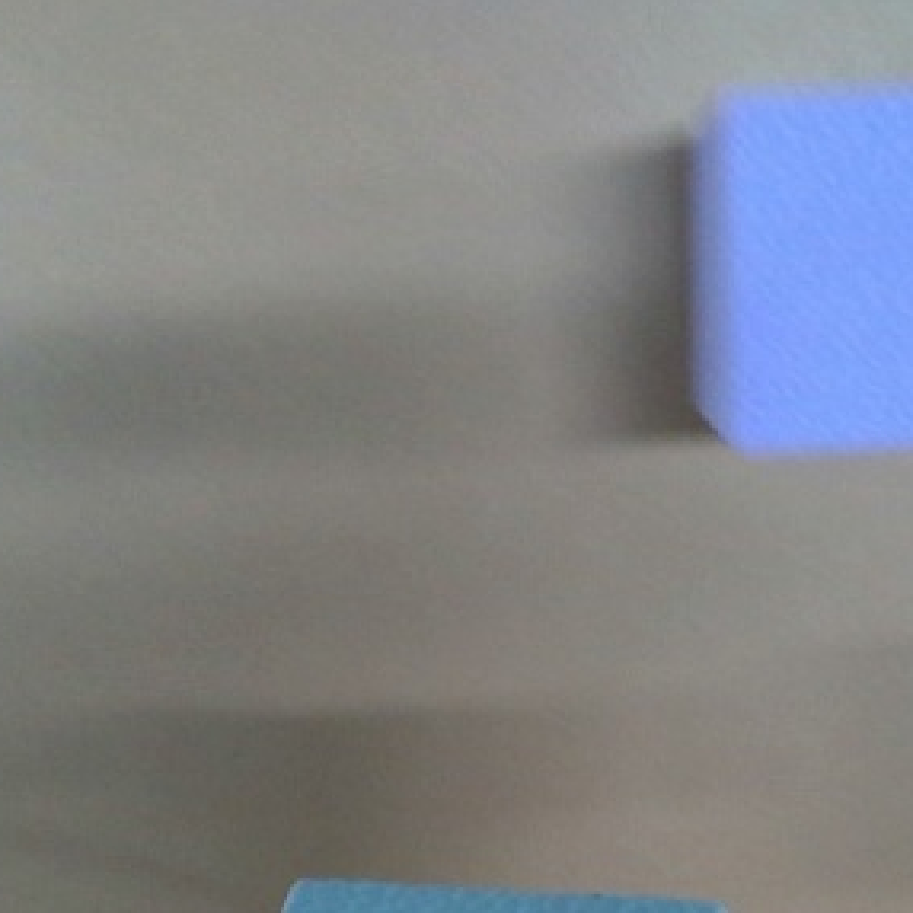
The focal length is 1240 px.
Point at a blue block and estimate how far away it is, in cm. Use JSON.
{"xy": [879, 228], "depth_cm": 20.7}
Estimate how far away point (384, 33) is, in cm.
25.2
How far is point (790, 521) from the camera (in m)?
0.280
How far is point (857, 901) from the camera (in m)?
0.306
